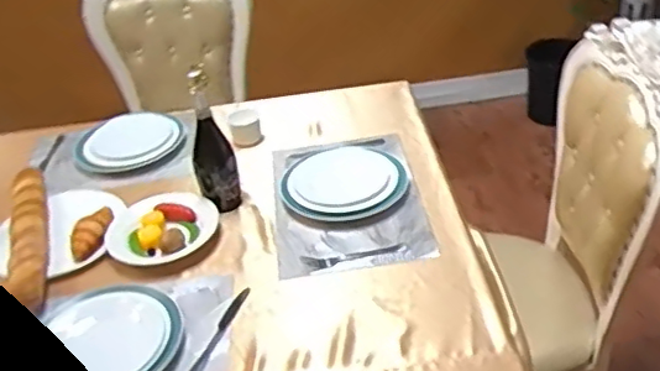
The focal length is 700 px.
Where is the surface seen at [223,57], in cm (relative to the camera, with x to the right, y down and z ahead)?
(-34.2, -40.9, 223.9)

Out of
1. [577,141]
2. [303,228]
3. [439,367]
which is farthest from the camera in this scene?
[577,141]

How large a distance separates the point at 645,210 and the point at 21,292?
1.12 m

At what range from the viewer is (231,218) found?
145.2 cm

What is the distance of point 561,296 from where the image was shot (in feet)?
5.21

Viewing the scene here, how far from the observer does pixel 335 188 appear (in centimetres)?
151.9

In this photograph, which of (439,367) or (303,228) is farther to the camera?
(303,228)

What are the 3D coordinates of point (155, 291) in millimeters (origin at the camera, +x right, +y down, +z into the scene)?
(-325, 196, 1301)

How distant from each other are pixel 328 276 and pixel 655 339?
1.34 m

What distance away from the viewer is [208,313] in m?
1.25

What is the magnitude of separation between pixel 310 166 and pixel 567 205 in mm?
583

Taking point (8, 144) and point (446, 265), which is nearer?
point (446, 265)

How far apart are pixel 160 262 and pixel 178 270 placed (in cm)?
5.3

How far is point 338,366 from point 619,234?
634 millimetres

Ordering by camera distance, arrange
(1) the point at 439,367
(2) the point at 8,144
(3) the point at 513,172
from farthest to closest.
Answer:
(3) the point at 513,172 > (2) the point at 8,144 > (1) the point at 439,367

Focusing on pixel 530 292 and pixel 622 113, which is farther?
pixel 530 292

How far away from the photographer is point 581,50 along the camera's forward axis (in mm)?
1531

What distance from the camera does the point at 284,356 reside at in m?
1.15

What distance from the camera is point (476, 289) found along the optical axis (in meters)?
1.21

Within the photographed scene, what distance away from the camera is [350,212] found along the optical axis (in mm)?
1462

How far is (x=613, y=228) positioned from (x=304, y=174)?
0.66 meters

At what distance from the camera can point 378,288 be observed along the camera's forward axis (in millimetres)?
1272

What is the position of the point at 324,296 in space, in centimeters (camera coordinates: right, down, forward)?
(-1.0, 19.9, 126.2)
